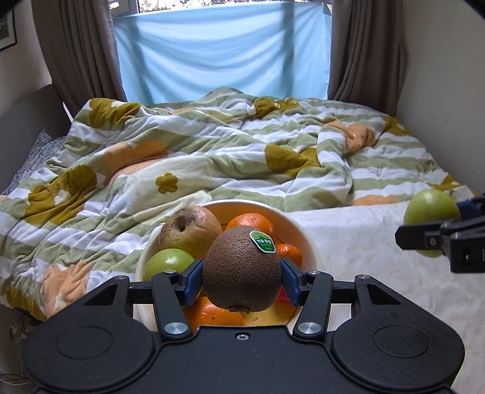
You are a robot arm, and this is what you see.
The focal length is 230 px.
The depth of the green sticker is 13.2 centimetres.
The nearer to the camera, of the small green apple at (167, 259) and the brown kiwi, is the brown kiwi.
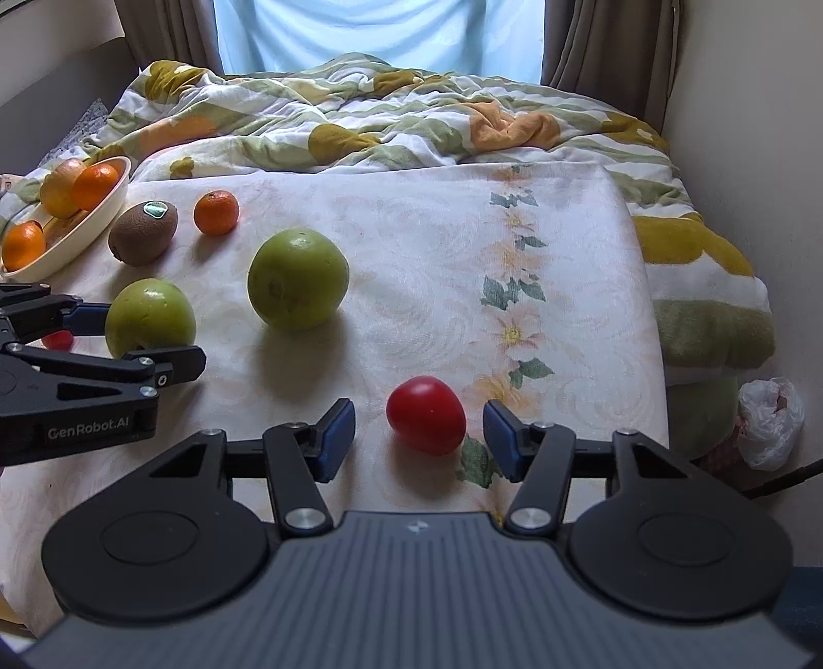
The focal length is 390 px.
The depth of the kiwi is 21.9 centimetres.
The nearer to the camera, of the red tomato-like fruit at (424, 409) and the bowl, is the red tomato-like fruit.
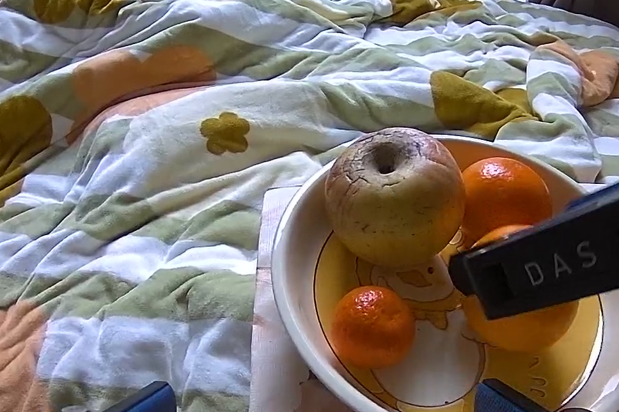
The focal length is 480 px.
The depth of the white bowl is 20.4 centimetres.
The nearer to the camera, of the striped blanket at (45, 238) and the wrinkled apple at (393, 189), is the wrinkled apple.
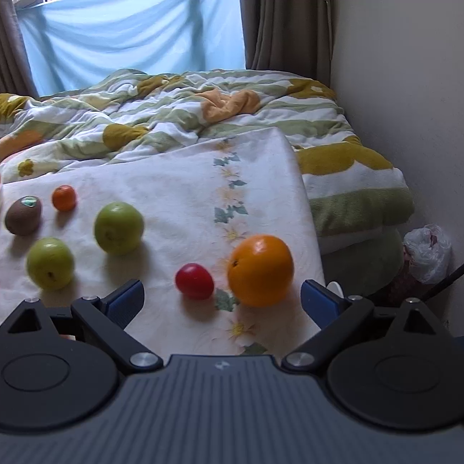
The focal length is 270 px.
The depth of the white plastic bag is 51.0 centimetres.
